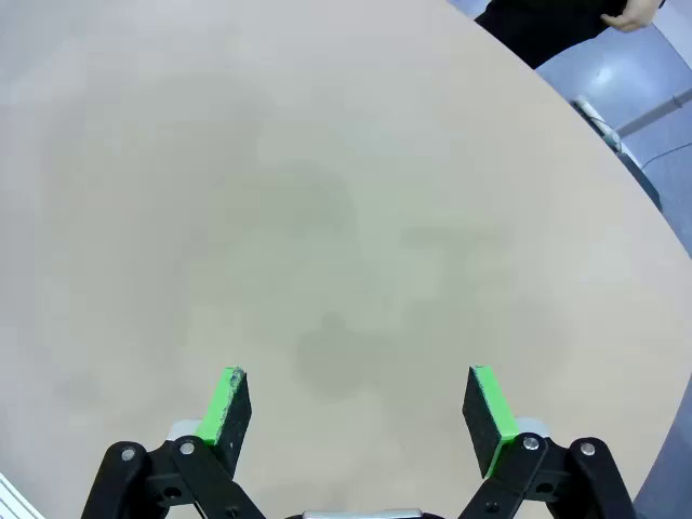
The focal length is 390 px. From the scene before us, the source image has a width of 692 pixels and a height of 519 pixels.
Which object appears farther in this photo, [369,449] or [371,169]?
[371,169]

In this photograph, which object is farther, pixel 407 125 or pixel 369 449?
pixel 407 125

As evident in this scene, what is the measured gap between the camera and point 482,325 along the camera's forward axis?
28.1 cm

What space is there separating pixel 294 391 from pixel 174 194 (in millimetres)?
160

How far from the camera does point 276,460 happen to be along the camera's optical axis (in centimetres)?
24.4

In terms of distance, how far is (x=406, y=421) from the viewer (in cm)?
26.3

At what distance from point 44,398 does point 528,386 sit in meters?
0.377

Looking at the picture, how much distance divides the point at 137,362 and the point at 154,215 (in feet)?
0.335

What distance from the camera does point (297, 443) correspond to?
0.813 feet

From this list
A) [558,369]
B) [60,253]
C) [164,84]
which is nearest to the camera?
[60,253]

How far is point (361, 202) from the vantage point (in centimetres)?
27.5

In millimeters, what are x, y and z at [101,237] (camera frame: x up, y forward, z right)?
(21, 240, -176)

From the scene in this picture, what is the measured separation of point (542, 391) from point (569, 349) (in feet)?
0.145

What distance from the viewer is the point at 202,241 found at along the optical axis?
253 mm

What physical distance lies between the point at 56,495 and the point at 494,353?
367 mm

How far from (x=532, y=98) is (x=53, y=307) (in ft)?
1.449

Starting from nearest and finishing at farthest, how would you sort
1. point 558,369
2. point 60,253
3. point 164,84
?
point 60,253, point 164,84, point 558,369

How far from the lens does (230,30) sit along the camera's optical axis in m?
0.274

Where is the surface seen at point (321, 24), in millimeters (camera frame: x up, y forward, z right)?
(206, 289, -22)

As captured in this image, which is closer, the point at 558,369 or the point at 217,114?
the point at 217,114

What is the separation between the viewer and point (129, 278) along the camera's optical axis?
241 millimetres

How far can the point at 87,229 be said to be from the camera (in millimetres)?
238

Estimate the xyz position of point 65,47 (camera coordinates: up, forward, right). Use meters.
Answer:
(0.199, 0.247, -0.257)
